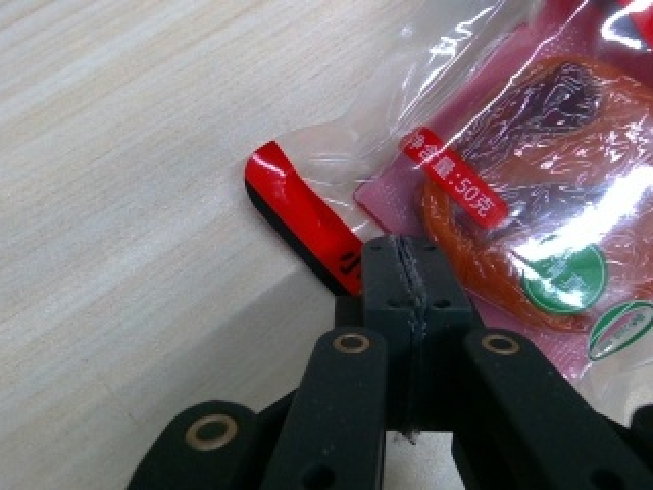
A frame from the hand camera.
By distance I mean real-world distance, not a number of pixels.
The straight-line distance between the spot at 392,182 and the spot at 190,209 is 5 centimetres.
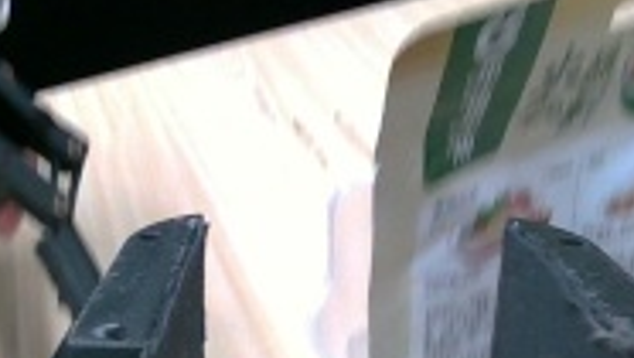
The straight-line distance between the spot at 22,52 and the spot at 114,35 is 12 centimetres.
